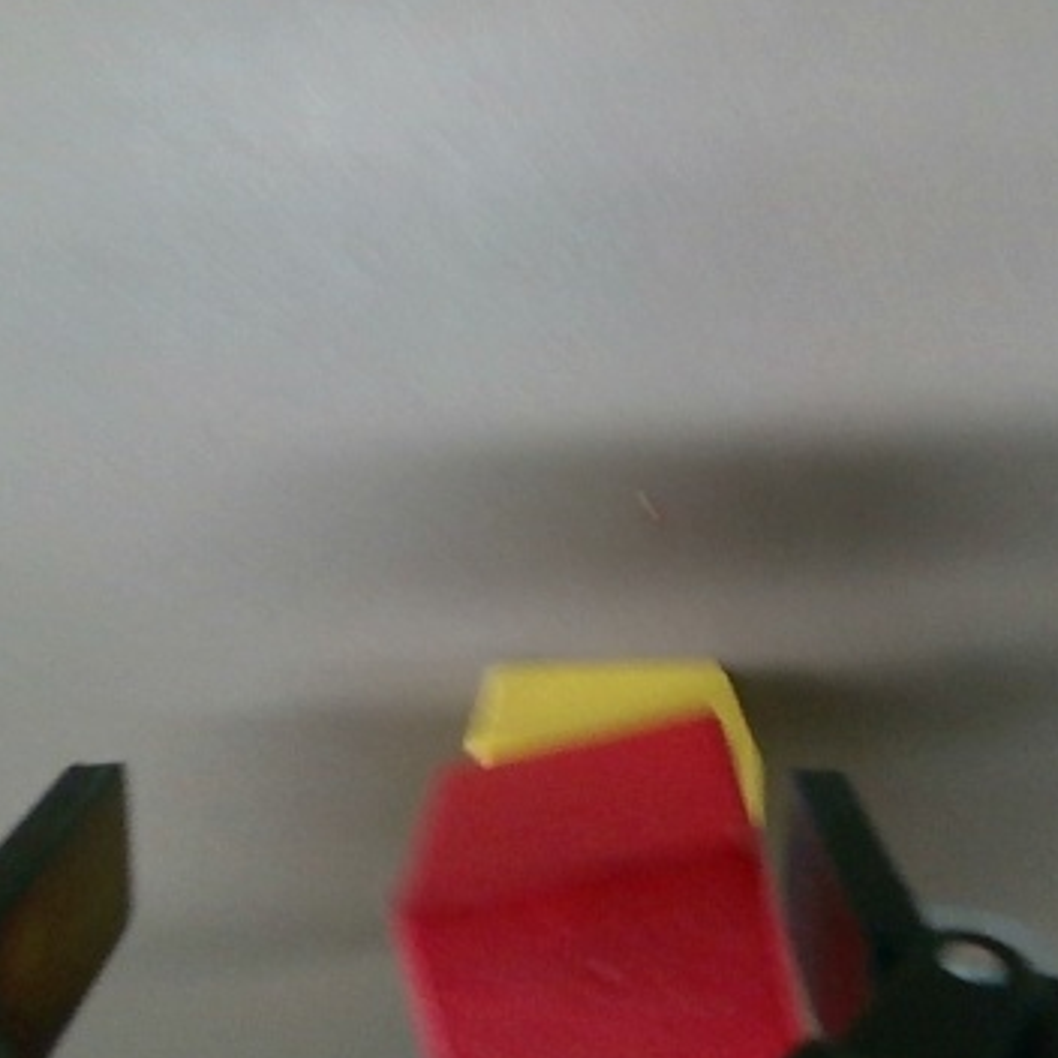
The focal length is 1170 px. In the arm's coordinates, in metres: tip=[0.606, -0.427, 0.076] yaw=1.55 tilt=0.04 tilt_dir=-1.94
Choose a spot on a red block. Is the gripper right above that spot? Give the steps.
Red block: at (587, 918)
Where the gripper would land: (498, 633)
Gap right in the picture ≈ 0.017 m
Gap up in the picture ≈ -0.024 m
Picture right, in the arm's axes = (cos(yaw), sin(yaw)) = (cos(1.55), sin(1.55)) = (0.021, 1.000)
Picture up, in the arm's axes = (-sin(yaw), cos(yaw)) = (-1.000, 0.021)
Move = gap right · picture right + gap up · picture up = 0.017 · (0.021, 1.000) + (-0.024) · (-1.000, 0.021) = (0.024, 0.016) m
New position = tip + move = (0.606, -0.427) + (0.024, 0.016) = (0.630, -0.411) m
Length of the move = √(0.024² + 0.016²) = 0.029 m
Lined up (within 0.02 m)? 0.029 ≥ 0.02, so no
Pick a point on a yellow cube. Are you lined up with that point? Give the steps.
Yellow cube: at (533, 704)
Where the gripper would land: (498, 633)
Gap right in the picture ≈ 0.007 m
Gap up in the picture ≈ -0.012 m
Picture right, in the arm's axes = (cos(yaw), sin(yaw)) = (cos(1.55), sin(1.55)) = (0.021, 1.000)
Picture up, in the arm's axes = (-sin(yaw), cos(yaw)) = (-1.000, 0.021)
Move = gap right · picture right + gap up · picture up = 0.007 · (0.021, 1.000) + (-0.012) · (-1.000, 0.021) = (0.012, 0.007) m
New position = tip + move = (0.606, -0.427) + (0.012, 0.007) = (0.618, -0.420) m
Length of the move = √(0.012² + 0.007²) = 0.014 m
Lined up (within 0.02 m)? 0.014 < 0.02, so yes
